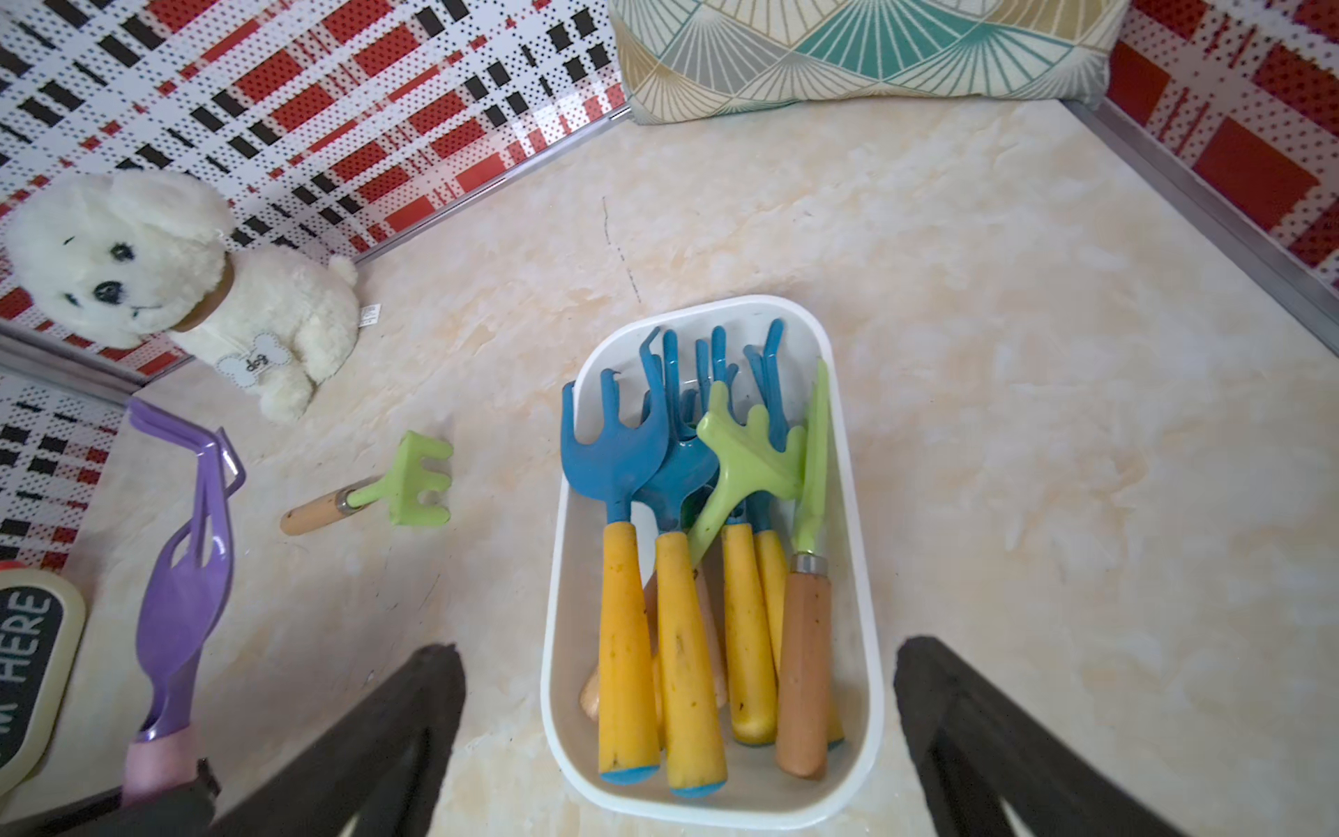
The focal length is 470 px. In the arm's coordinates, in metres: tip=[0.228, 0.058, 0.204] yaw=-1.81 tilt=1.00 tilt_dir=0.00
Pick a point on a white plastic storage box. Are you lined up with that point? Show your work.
White plastic storage box: pixel (764, 797)
Going straight down, the gripper lands at: (787, 683)
Error right in the picture ≈ -0.013 m
Error up in the picture ≈ -0.040 m
Picture right, in the arm's axes = (cos(yaw), sin(yaw)) = (cos(-1.81), sin(-1.81)) = (-0.237, -0.972)
Picture up, in the arm's axes = (-sin(yaw), cos(yaw)) = (0.972, -0.237)
Move = error right * picture right + error up * picture up = -0.013 * (-0.237, -0.972) + (-0.040) * (0.972, -0.237) = (-0.036, 0.022) m
Target = tip + move = (0.228, 0.058) + (-0.036, 0.022) = (0.192, 0.080) m
Length of the move = sqrt((-0.036)^2 + 0.022^2) = 0.042 m
Lined up (within 0.02 m)? 0.042 >= 0.02, so no
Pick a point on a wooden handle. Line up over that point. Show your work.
Wooden handle: pixel (806, 632)
Going straight down, the gripper lands at: (787, 683)
Error right in the picture ≈ 0.012 m
Error up in the picture ≈ 0.020 m
Picture right, in the arm's axes = (cos(yaw), sin(yaw)) = (cos(-1.81), sin(-1.81)) = (-0.237, -0.972)
Picture up, in the arm's axes = (-sin(yaw), cos(yaw)) = (0.972, -0.237)
Move = error right * picture right + error up * picture up = 0.012 * (-0.237, -0.972) + 0.020 * (0.972, -0.237) = (0.017, -0.016) m
Target = tip + move = (0.228, 0.058) + (0.017, -0.016) = (0.245, 0.042) m
Length of the move = sqrt(0.017^2 + (-0.016)^2) = 0.023 m
Already lined up (within 0.02 m)? 0.023 >= 0.02, so no
